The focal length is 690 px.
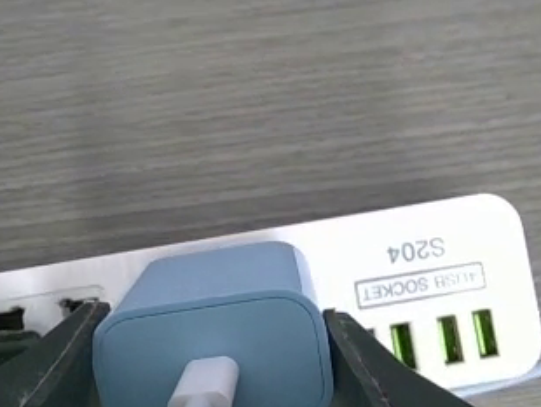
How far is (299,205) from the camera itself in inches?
8.17

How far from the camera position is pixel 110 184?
0.672 ft

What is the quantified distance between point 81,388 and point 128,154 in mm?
109

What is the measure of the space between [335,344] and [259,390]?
0.053 feet

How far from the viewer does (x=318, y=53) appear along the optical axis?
21.5 centimetres

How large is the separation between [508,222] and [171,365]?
4.05 inches

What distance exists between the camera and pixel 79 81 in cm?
20.8

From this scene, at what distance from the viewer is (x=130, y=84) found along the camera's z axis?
0.21 metres

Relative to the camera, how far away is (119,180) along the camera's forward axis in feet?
0.67

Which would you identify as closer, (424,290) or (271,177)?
(424,290)

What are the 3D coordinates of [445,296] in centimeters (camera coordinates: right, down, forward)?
(4.4, 2.4, 17.6)

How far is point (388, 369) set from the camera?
0.347 ft

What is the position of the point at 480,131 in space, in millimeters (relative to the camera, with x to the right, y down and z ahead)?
(64, -22, 215)

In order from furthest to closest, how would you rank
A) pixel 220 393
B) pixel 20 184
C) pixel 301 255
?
pixel 20 184 → pixel 301 255 → pixel 220 393

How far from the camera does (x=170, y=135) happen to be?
0.682 feet

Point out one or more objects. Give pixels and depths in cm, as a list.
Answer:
- light blue square plug [213, 336]: 11.7 cm
- long white plastic power strip [419, 257]: 17.6 cm

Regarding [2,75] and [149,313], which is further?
[2,75]

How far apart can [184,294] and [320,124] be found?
0.10 meters
